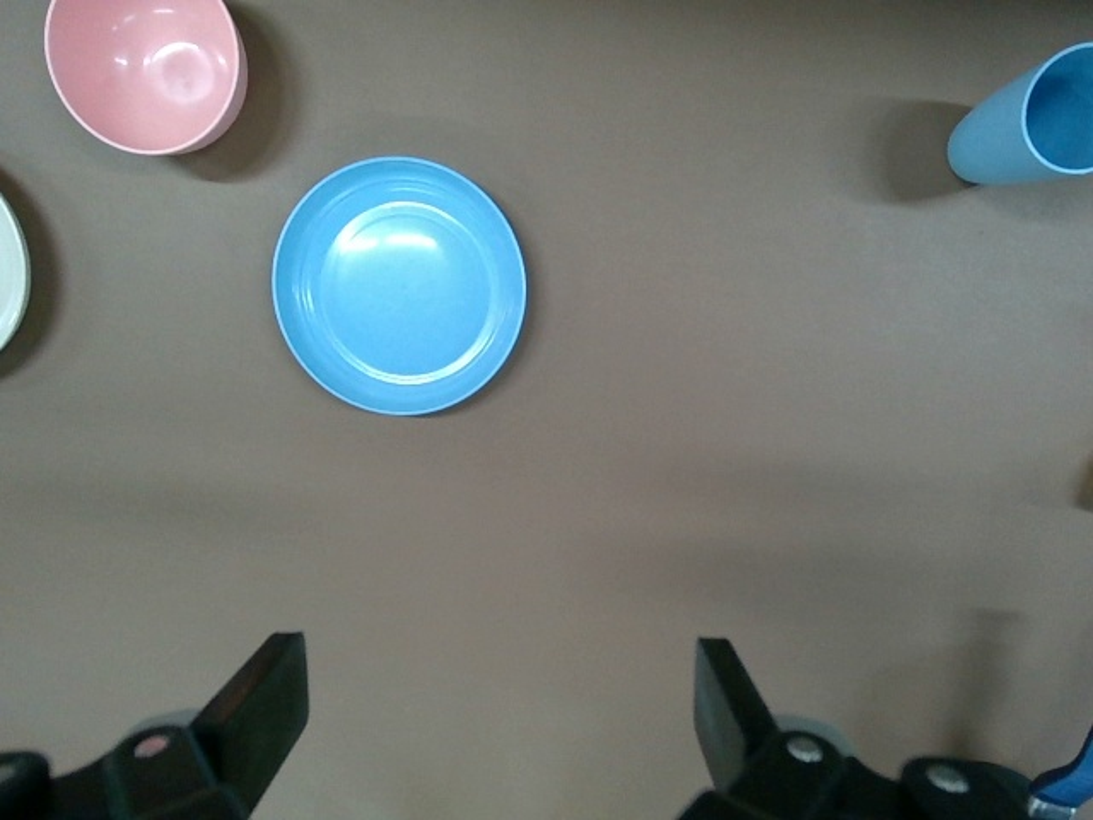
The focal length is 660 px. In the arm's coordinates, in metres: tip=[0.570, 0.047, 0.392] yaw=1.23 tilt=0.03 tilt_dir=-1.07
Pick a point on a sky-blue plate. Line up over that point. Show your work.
Sky-blue plate: at (400, 282)
Spot straight below the gripper: (542, 420)
Offset right in the picture ≈ -0.113 m
Offset up in the picture ≈ 0.114 m
Picture right, in the arm's axes = (cos(yaw), sin(yaw)) = (cos(1.23), sin(1.23)) = (0.334, 0.942)
Picture up, in the arm's axes = (-sin(yaw), cos(yaw)) = (-0.942, 0.334)
Move = offset right × picture right + offset up × picture up = -0.113 × (0.334, 0.942) + 0.114 × (-0.942, 0.334) = (-0.145, -0.068) m
New position = tip + move = (0.570, 0.047) + (-0.145, -0.068) = (0.425, -0.021) m
Length of the move = √((-0.145)² + (-0.068)²) = 0.160 m
Already lined up (within 0.02 m)? 0.160 ≥ 0.02, so no
